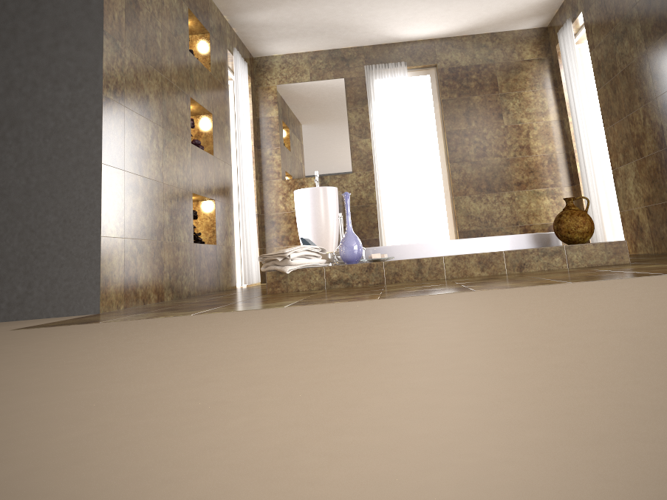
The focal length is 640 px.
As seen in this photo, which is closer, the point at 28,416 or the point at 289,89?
the point at 28,416

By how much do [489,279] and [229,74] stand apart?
14.5 feet

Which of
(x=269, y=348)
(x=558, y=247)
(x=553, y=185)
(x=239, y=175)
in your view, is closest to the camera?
(x=269, y=348)

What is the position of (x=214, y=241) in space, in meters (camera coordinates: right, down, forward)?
(-0.94, -0.07, 5.21)

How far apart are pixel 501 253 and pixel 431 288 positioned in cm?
102

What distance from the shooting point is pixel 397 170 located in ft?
22.4

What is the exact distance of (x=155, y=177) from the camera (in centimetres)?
392

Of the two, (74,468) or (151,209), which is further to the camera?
(151,209)

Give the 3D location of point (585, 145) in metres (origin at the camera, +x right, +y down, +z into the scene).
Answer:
(2.39, -0.97, 5.95)

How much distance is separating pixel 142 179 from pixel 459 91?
4181 millimetres

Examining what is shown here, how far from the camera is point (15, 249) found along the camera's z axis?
3230mm

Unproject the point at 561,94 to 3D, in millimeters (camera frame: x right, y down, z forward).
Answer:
(2447, -1629, 6623)

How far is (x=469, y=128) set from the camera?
6788 millimetres

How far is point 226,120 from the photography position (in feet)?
18.6

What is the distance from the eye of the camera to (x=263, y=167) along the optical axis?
701 cm

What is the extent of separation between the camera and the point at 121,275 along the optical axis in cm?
342

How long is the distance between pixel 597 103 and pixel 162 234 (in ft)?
15.3

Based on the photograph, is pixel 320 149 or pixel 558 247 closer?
pixel 558 247

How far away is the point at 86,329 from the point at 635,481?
2015 mm

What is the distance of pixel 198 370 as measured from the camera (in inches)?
39.4

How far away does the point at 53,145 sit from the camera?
322 centimetres

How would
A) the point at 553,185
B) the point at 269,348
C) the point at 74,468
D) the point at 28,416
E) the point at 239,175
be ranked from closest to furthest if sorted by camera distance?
1. the point at 74,468
2. the point at 28,416
3. the point at 269,348
4. the point at 239,175
5. the point at 553,185

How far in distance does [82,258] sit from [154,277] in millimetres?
703
